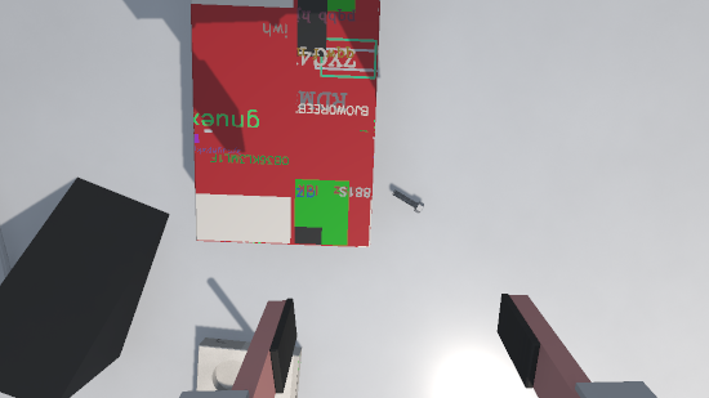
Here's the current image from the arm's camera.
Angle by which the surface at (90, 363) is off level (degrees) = 90 degrees
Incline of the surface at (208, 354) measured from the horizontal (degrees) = 0 degrees
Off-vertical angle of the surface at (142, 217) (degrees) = 63 degrees
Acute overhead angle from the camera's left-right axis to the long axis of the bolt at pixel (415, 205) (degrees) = 31 degrees
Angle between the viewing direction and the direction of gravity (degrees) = 7 degrees
